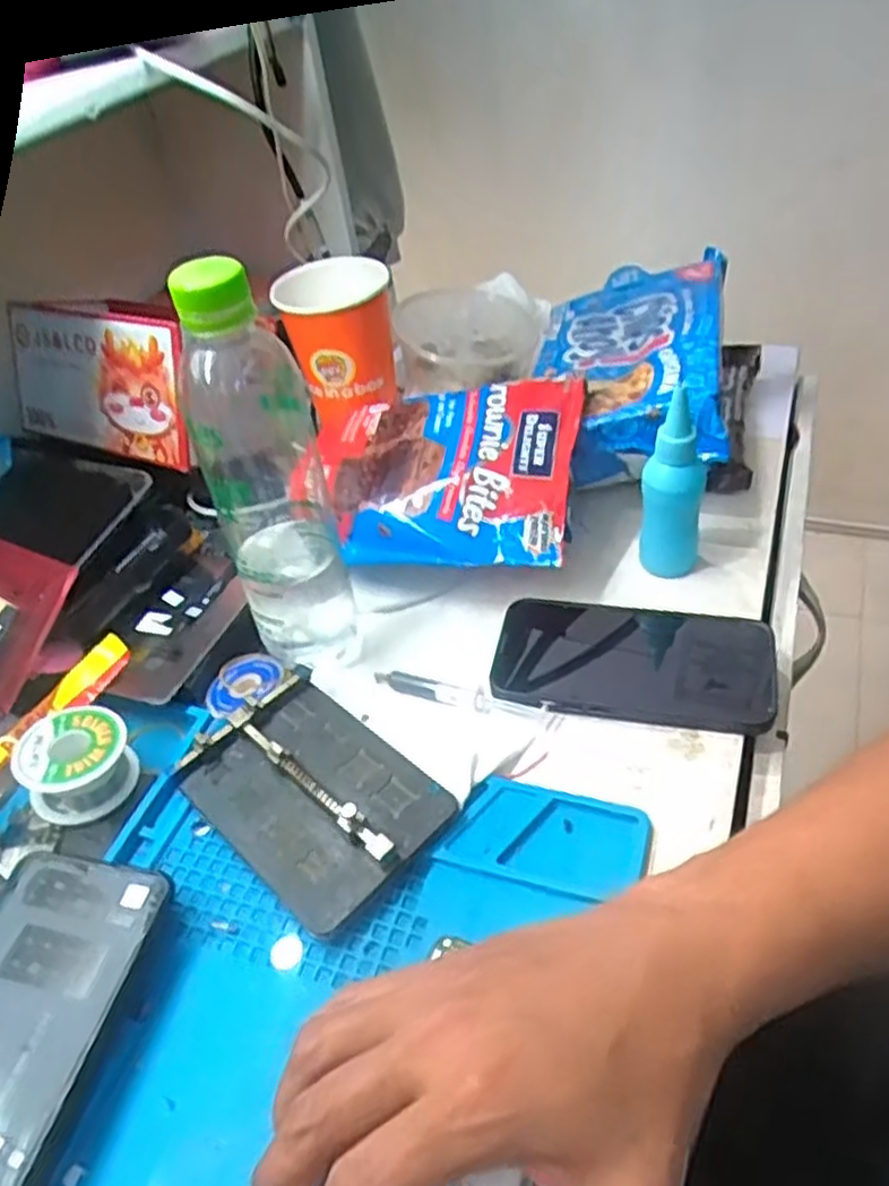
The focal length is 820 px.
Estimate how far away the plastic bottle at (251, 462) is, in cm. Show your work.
Endpoints: (210, 255), (313, 669)
Real size ~ 22.5 cm
Size in pixels = sqrt((313 - 210)**2 + (669 - 255)**2) = 427 px
Distance from the camera = focal length * real size / size in pixels = 820 * 22.5 / 427 = 43.2 cm
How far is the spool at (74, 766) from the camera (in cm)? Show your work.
Endpoints: (13, 780), (128, 736)
Real size ~ 6.3 cm
Size in pixels = sqrt((128 - 13)**2 + (780 - 736)**2) = 123 px
Distance from the camera = focal length * real size / size in pixels = 820 * 6.3 / 123 = 42.0 cm
